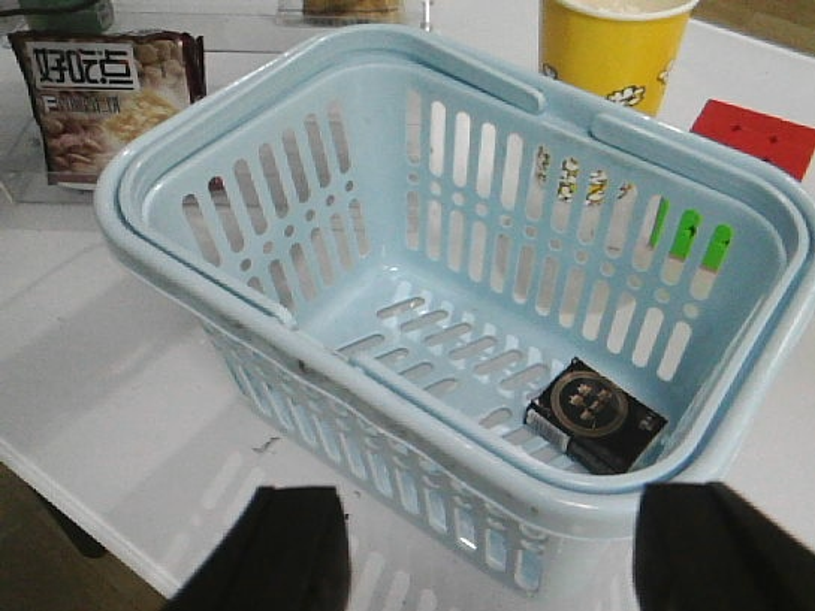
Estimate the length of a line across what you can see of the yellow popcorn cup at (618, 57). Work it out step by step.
Real span ~ 9.7 cm
Opposite edges: (540, 57), (675, 57)
Span in the image = 675 - 540 = 135 px
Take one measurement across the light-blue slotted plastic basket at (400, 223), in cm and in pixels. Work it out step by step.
Real span ~ 25.6 cm
Opposite edges: (324, 457), (570, 88)
Span in the image = sqrt((570 - 324)**2 + (457 - 88)**2) = 443 px
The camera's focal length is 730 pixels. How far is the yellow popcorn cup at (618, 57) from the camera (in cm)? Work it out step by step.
Distance from the camera = focal length * real span / span in the image = 730 * 9.7 / 135 = 52.5 cm
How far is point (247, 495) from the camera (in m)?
0.45
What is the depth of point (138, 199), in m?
0.36
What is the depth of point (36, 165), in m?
0.65
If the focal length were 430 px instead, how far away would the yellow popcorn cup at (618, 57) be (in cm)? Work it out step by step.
Distance from the camera = focal length * real span / span in the image = 430 * 9.7 / 135 = 30.9 cm
